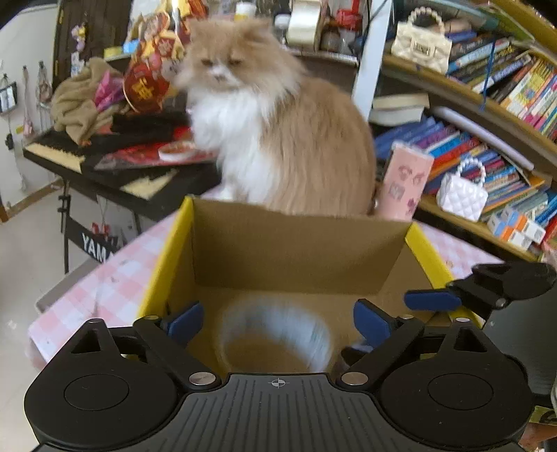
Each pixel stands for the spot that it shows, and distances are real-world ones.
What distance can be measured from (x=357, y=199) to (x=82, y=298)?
388mm

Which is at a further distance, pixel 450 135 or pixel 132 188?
pixel 450 135

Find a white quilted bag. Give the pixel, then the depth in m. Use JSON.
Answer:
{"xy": [461, 196], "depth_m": 0.481}

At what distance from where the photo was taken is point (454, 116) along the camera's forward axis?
1.417 ft

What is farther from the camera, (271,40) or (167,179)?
(167,179)

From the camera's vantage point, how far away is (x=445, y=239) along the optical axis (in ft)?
1.62

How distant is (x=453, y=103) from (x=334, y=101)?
14.37 inches

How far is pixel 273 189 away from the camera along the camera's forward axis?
0.34 m

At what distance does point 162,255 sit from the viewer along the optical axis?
0.534 ft

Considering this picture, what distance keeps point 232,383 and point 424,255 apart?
0.769 ft

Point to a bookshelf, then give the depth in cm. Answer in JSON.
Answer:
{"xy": [487, 156], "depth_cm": 46.2}

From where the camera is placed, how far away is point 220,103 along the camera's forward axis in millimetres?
324

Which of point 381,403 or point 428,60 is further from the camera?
point 428,60

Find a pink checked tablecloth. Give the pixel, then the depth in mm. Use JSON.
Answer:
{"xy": [104, 288], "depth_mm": 259}

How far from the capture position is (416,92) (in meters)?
0.47

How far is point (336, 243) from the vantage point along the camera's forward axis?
0.26 metres

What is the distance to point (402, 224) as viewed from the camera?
257mm

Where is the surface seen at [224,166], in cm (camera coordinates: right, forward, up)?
(-8.6, 38.5, 11.3)

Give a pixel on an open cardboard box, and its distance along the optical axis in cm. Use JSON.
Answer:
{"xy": [299, 243], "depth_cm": 26.0}

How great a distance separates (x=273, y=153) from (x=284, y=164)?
2.1cm

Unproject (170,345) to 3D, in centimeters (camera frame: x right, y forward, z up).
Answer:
(-3.5, 7.4, -3.4)

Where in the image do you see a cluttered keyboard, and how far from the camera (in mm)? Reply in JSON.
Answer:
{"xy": [69, 153], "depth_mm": 540}

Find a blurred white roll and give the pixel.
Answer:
(275, 337)
